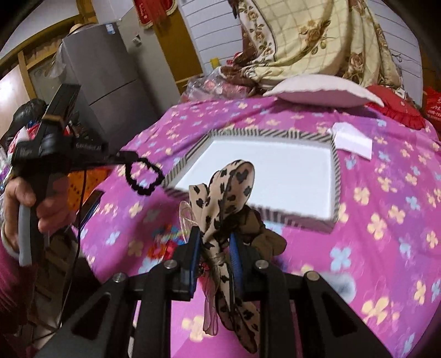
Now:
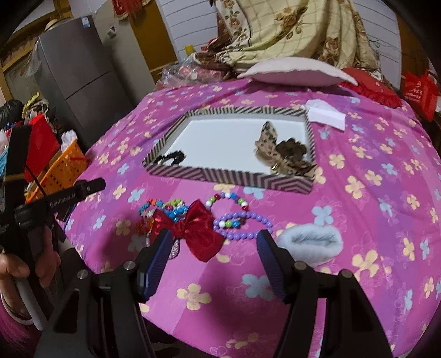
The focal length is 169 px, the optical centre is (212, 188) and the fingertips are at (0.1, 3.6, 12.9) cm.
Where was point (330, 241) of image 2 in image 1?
[344, 288]
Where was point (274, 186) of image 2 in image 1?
[294, 224]
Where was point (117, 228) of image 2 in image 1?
[129, 248]
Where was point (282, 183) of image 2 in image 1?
[303, 223]
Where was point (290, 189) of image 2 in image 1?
[311, 228]
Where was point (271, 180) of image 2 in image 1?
[291, 218]
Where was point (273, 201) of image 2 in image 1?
[292, 239]
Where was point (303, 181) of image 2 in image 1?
[325, 222]
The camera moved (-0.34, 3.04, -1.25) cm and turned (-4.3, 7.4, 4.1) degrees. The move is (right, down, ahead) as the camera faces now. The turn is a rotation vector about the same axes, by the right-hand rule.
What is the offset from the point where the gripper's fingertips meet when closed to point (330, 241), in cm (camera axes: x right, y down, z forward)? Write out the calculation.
In image 1: (344, 288)
Lens distortion: too large to triangulate
Estimated depth ~ 15.3 cm
Right of the camera ~ 13.5 cm
Down from the camera ~ 6.1 cm
Offset = (right, down, depth) - fingertips = (13.5, 6.1, 15.3) - (0.1, 3.6, 12.9) = (13.4, 2.5, 2.4) cm
Between the fingers? no
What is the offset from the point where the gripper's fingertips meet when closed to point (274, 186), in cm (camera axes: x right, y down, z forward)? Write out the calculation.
In image 1: (294, 224)
Lens distortion: too large to triangulate
Estimated depth ~ 25.0 cm
Right of the camera ~ 9.6 cm
Down from the camera ~ -0.2 cm
Offset = (right, down, depth) - fingertips = (9.6, -0.2, 25.0) - (0.1, 3.6, 12.9) = (9.5, -3.8, 12.1) cm
Between the fingers? no
